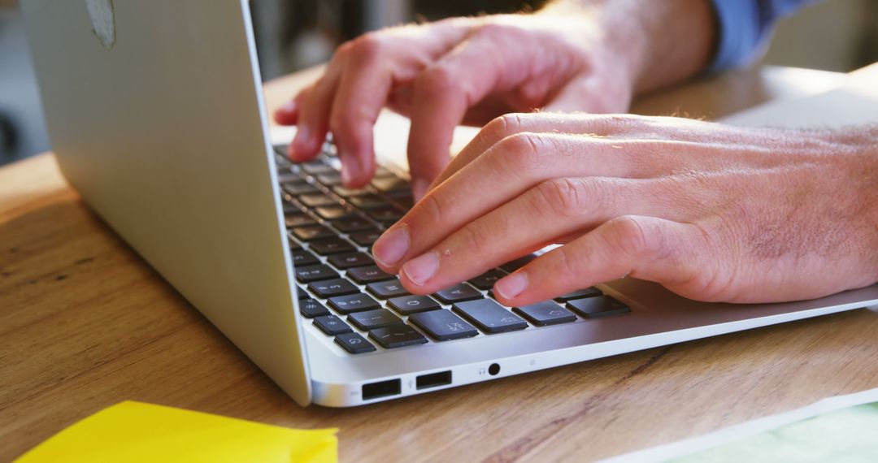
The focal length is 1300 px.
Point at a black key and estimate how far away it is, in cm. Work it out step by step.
Pixel: (490, 316)
Opposite edges: (454, 305), (526, 327)
Size in pixels = sqrt((526 - 454)^2 + (327 - 305)^2) = 75 px
True size: about 2.6 cm
Depth = focal length * true size / size in pixels = 1300 * 2.6 / 75 = 45.1 cm
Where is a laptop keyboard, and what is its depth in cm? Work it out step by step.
Pixel: (377, 292)
Opposite edges: (285, 221), (623, 313)
Size in pixels = sqrt((623 - 285)^2 + (313 - 221)^2) = 350 px
True size: about 12.9 cm
Depth = focal length * true size / size in pixels = 1300 * 12.9 / 350 = 47.9 cm
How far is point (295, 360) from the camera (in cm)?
40.3
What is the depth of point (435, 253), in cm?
46.2
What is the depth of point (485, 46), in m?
0.667
